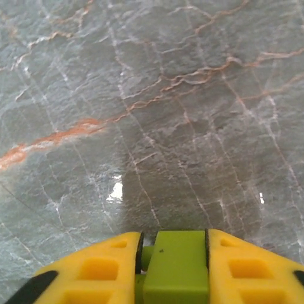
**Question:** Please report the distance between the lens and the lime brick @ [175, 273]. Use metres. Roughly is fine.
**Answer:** Around 0.08 m.

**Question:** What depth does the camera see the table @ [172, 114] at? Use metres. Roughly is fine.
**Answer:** Around 0.09 m.

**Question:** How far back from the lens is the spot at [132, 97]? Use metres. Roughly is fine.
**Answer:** Around 0.09 m.

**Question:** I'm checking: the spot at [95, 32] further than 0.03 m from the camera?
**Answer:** Yes.

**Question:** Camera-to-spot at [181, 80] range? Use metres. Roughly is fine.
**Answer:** Around 0.08 m.

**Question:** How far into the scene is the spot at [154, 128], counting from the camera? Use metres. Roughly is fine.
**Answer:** Around 0.09 m.

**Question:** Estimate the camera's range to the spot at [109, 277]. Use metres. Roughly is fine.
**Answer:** Around 0.07 m.

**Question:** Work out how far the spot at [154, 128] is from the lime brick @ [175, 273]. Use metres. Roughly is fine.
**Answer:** Around 0.05 m.

